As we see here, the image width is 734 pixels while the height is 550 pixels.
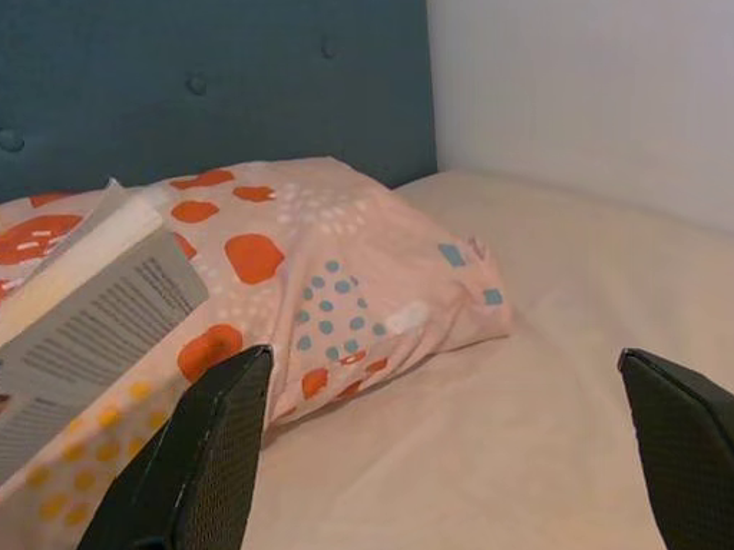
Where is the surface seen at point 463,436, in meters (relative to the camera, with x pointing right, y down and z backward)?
(0.088, 0.147, -0.523)

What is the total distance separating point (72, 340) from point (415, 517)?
289 mm

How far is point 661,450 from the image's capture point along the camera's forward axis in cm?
9.3

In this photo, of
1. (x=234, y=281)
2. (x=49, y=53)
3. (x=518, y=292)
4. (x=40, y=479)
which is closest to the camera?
(x=40, y=479)

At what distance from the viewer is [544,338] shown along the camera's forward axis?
63.3cm

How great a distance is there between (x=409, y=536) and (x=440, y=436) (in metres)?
0.118

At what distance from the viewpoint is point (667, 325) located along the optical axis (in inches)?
24.58

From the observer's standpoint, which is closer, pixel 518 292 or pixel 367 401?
pixel 367 401

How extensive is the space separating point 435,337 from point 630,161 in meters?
0.443

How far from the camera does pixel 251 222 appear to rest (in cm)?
58.4

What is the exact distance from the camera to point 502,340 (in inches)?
25.10

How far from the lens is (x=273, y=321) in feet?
1.654

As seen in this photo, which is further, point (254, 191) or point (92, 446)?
point (254, 191)

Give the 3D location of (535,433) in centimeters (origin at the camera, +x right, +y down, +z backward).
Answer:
(15.3, 14.4, -51.9)

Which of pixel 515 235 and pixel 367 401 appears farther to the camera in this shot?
pixel 515 235

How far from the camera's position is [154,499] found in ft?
0.229

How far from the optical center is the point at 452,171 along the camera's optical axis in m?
1.009

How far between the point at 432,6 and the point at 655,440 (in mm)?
944

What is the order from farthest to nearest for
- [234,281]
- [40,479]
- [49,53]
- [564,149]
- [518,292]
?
[564,149] → [518,292] → [49,53] → [234,281] → [40,479]

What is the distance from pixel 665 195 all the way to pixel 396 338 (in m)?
0.495

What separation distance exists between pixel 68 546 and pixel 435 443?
0.292 m

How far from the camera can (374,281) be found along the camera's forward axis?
57.0 centimetres

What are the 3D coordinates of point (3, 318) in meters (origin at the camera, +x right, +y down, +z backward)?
(-0.142, 0.017, -0.235)
